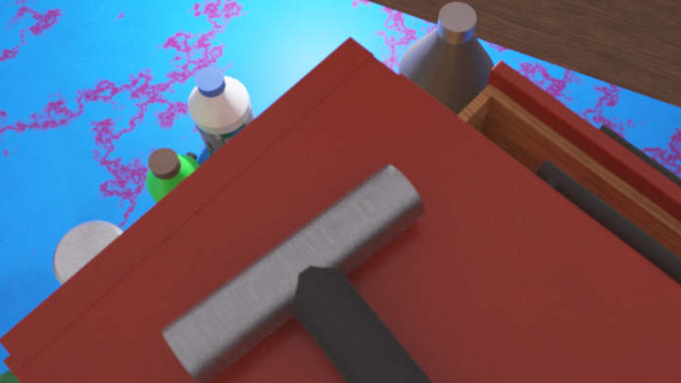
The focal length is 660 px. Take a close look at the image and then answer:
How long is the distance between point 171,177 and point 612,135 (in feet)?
1.375

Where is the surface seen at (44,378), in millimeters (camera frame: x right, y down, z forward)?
(-116, 73, 267)

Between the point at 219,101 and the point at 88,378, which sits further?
the point at 219,101

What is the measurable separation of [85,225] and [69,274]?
5.1 centimetres

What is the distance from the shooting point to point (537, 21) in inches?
70.01

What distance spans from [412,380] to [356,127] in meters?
0.122

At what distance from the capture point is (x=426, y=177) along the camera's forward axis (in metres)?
0.296

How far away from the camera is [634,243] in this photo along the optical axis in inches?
13.48

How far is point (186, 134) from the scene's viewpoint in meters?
0.840

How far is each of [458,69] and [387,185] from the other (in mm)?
304

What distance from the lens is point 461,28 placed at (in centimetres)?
51.1

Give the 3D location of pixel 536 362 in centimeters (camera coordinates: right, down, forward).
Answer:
(7.8, 6.8, 26.1)

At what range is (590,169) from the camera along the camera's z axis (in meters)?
0.454

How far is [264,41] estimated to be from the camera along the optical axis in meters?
0.894

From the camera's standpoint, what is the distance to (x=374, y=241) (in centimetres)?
26.4

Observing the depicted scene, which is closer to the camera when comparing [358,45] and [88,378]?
[88,378]
